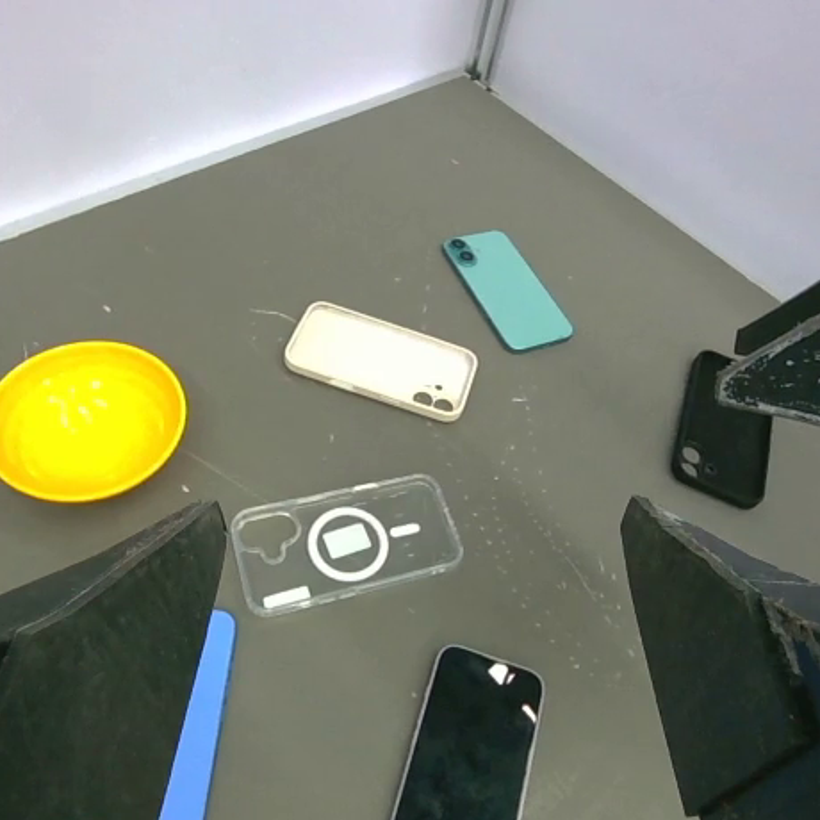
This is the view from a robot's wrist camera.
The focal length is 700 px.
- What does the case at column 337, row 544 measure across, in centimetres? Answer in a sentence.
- The case at column 337, row 544 is approximately 7.7 centimetres in width.
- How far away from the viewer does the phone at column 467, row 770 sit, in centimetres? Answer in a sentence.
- The distance between the lens and the phone at column 467, row 770 is 41.0 centimetres.
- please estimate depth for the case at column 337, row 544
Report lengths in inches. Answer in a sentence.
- Relative to the camera, the case at column 337, row 544 sits at a depth of 19.1 inches.
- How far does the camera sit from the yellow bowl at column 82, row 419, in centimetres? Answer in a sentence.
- From the viewpoint of this photo, the yellow bowl at column 82, row 419 is 48.5 centimetres away.
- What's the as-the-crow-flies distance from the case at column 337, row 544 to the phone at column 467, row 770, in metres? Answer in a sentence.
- The straight-line distance between the case at column 337, row 544 and the phone at column 467, row 770 is 0.167 metres.
